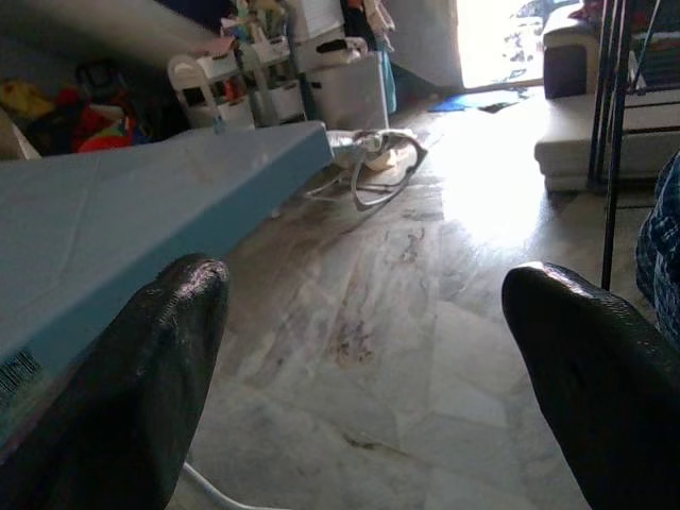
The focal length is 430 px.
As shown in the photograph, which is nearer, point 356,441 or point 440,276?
point 356,441

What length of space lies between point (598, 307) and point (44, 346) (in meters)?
0.257

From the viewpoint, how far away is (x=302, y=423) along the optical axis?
98.2 centimetres

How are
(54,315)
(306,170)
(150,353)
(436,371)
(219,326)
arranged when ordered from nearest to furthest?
(150,353), (219,326), (54,315), (306,170), (436,371)

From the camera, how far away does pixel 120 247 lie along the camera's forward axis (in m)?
0.300

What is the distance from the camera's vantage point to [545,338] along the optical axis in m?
0.085

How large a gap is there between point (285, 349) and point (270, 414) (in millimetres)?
220

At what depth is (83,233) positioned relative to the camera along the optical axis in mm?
346

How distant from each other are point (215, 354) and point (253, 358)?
1.166m

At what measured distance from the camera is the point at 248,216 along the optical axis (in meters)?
0.369

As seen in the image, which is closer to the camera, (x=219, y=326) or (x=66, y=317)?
(x=219, y=326)

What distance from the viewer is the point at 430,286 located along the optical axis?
1302mm

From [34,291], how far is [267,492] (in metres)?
0.753

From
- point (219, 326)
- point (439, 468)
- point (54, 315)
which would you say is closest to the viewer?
point (219, 326)

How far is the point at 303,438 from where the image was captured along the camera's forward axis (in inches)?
37.25

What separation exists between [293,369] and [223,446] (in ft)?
0.828

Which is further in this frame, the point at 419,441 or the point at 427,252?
the point at 427,252

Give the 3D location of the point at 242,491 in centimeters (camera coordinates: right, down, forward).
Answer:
(-20.8, 48.5, 87.2)

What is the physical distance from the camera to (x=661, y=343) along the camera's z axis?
0.063 m

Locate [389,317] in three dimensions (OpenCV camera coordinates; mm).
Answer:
(127, 180, 1226)

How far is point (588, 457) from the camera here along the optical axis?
73 mm

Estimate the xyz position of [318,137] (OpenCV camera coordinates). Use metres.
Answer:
(-0.028, -0.123, 0.454)

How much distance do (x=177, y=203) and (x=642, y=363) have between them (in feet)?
1.146
